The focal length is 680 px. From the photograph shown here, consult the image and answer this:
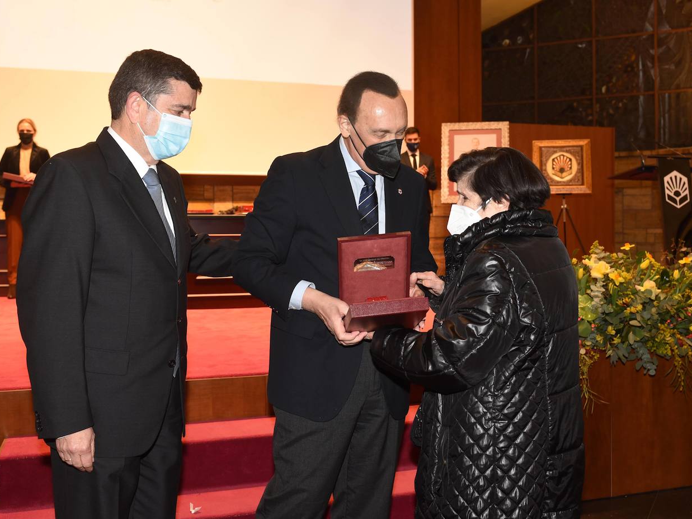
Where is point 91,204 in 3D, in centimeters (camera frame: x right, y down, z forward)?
(-60, -13, 160)

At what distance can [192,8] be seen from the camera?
18.9 ft

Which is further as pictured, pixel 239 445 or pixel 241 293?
pixel 241 293

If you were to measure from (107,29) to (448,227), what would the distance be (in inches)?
188

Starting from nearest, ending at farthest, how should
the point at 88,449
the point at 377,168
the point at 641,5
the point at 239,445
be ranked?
the point at 88,449 → the point at 377,168 → the point at 239,445 → the point at 641,5

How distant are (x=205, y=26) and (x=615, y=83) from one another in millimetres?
7383

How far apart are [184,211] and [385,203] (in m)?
0.60

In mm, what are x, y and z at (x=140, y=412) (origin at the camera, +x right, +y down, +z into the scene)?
(-522, 388, 1710)

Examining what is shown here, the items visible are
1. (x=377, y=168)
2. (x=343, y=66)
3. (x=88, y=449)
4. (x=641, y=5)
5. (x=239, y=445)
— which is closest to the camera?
(x=88, y=449)

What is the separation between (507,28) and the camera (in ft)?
37.9

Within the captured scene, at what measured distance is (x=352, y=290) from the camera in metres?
1.71

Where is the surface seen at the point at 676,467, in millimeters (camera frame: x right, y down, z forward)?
(1638, 1035, 3368)

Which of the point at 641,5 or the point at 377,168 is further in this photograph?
the point at 641,5

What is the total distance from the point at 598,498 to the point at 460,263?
2.08 meters

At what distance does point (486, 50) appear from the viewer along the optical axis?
459 inches

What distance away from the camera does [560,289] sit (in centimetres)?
167

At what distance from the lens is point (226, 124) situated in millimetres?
6542

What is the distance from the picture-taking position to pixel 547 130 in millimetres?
7784

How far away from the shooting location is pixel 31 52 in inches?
219

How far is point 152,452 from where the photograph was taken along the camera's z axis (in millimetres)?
1820

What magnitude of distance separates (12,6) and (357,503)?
520 centimetres

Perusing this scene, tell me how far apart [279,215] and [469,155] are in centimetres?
54

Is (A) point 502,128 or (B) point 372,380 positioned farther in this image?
(A) point 502,128
